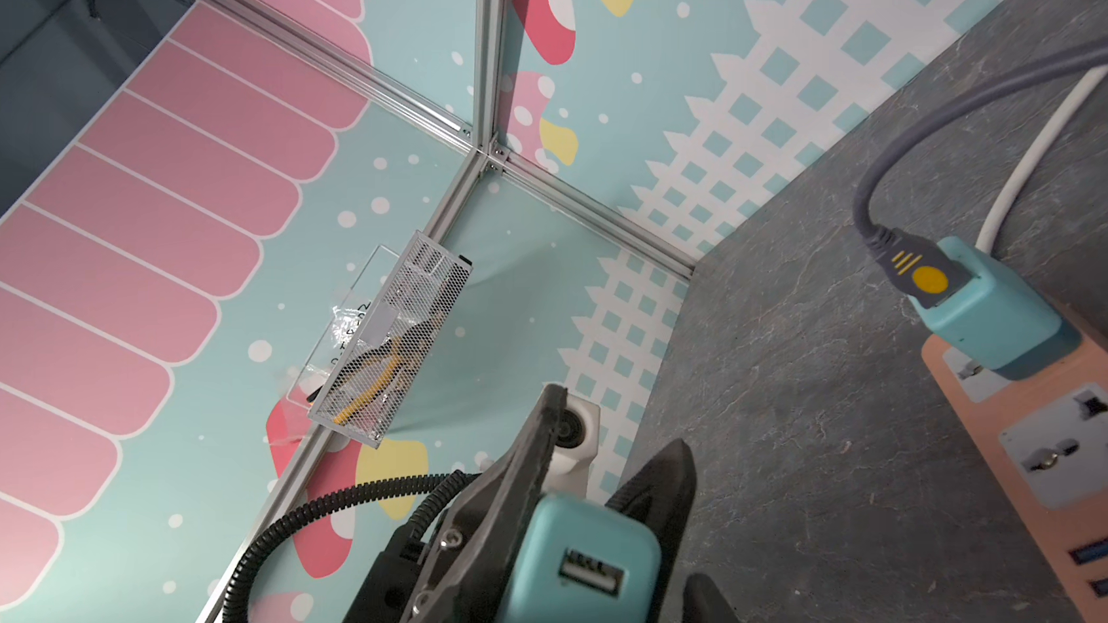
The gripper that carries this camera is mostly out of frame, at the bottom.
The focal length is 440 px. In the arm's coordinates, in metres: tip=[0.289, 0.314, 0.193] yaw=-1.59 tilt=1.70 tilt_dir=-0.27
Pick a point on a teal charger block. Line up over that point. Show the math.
Teal charger block: at (562, 618)
Where the gripper would land: (570, 618)
Error right in the picture ≈ 0.009 m
Error up in the picture ≈ -0.014 m
Picture right, in the arm's axes = (cos(yaw), sin(yaw)) = (cos(-1.59), sin(-1.59)) = (-0.019, -1.000)
Picture up, in the arm's axes = (-sin(yaw), cos(yaw)) = (1.000, -0.019)
Move = error right × picture right + error up × picture up = 0.009 × (-0.019, -1.000) + (-0.014) × (1.000, -0.019) = (-0.014, -0.009) m
Goal = tip + move = (0.289, 0.314) + (-0.014, -0.009) = (0.275, 0.305) m
Length of the move = √((-0.014)² + (-0.009)²) = 0.017 m
Lined up before moving (within 0.02 m)? 0.017 < 0.02, so yes
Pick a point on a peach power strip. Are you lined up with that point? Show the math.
Peach power strip: at (1077, 438)
Where the gripper would land: (570, 618)
Error right in the picture ≈ 0.096 m
Error up in the picture ≈ 0.063 m
Picture right, in the arm's axes = (cos(yaw), sin(yaw)) = (cos(-1.59), sin(-1.59)) = (-0.019, -1.000)
Picture up, in the arm's axes = (-sin(yaw), cos(yaw)) = (1.000, -0.019)
Move = error right × picture right + error up × picture up = 0.096 × (-0.019, -1.000) + 0.063 × (1.000, -0.019) = (0.061, -0.097) m
Goal = tip + move = (0.289, 0.314) + (0.061, -0.097) = (0.350, 0.217) m
Length of the move = √(0.061² + (-0.097)²) = 0.115 m
Lined up (within 0.02 m)? 0.115 ≥ 0.02, so no
